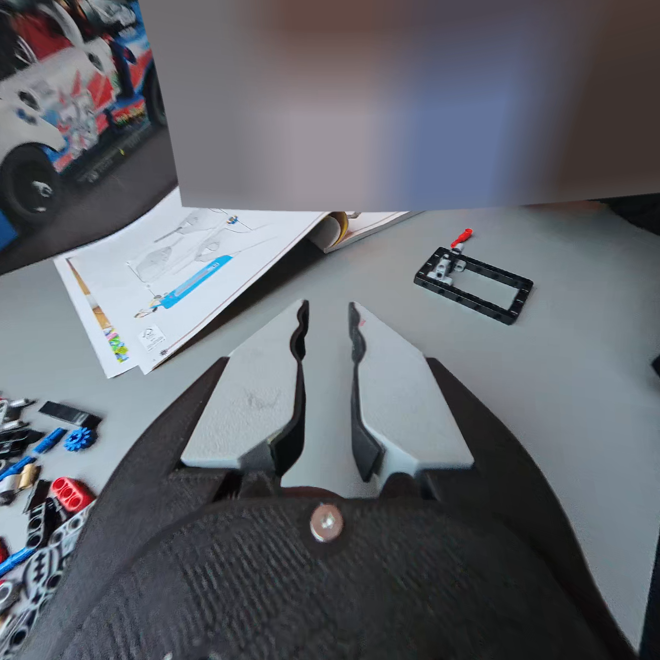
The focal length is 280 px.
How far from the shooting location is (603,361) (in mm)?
202

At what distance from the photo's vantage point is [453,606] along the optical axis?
0.04 m

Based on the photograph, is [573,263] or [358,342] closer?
[358,342]

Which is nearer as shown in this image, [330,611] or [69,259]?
[330,611]

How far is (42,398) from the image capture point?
0.19m

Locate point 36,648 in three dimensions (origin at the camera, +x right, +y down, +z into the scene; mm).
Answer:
(-42, 46, 40)

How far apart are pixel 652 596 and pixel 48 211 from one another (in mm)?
504

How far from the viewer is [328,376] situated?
19.8 centimetres

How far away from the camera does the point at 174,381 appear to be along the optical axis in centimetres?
19.8

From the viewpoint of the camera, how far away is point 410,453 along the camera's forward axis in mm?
65

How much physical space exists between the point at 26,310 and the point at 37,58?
0.659 feet

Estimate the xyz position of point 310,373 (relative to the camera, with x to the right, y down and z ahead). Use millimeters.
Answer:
(-14, 31, 200)

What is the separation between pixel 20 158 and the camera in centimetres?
24.0

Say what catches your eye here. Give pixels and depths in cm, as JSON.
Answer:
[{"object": "grey connector", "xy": [448, 266], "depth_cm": 24.3}, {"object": "open instruction booklet", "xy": [185, 282], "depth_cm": 24.7}]

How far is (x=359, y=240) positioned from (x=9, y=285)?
342mm

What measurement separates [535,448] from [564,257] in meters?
0.21

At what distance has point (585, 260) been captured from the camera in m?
0.27
